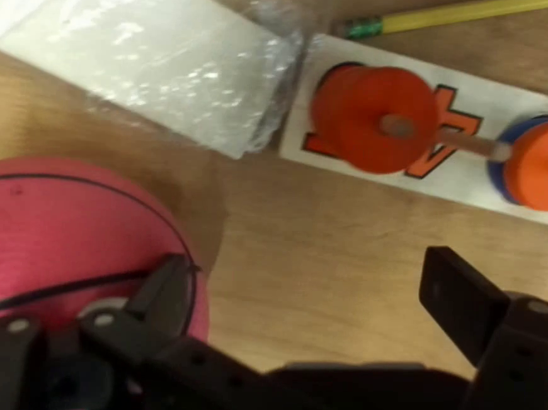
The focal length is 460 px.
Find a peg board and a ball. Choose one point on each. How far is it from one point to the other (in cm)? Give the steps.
Peg board: at (484, 105), depth ≈ 20.0 cm
Ball: at (36, 237), depth ≈ 13.1 cm
Difference in the image plane ≈ 17.5 cm
Depth difference = 20.0 − 13.1 = 6.9 cm
Straight-line distance = √(difference in the image plane² + depth difference²) = √(17.5² + 6.9²) = 18.8 cm
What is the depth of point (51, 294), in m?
0.126
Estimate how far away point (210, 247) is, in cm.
22.4
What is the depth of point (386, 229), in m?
0.223
